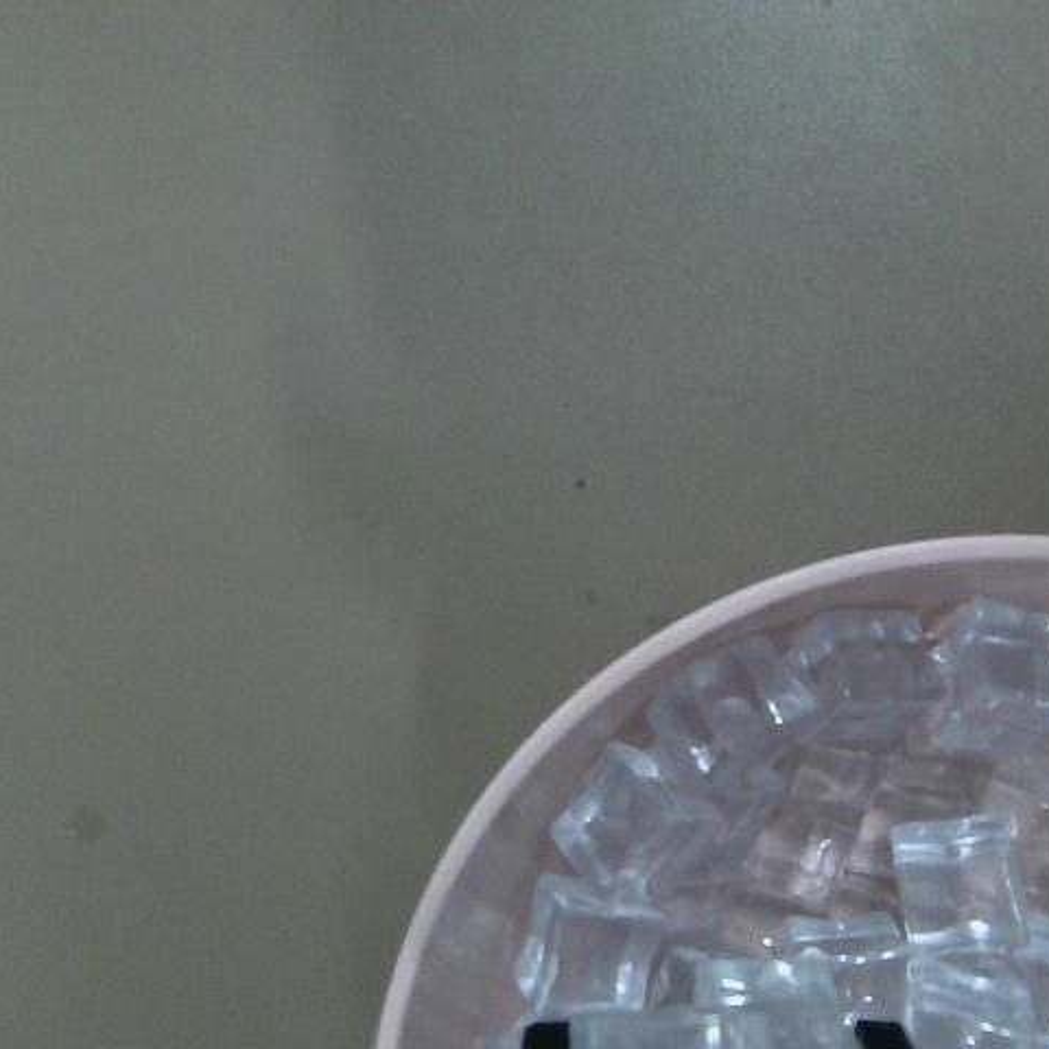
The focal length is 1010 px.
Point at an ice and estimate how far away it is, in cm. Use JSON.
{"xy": [958, 864], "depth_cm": 20.2}
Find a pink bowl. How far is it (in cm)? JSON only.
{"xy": [453, 995], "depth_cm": 18.1}
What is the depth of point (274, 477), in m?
0.26
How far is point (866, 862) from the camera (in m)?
0.20
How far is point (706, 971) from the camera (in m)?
0.18
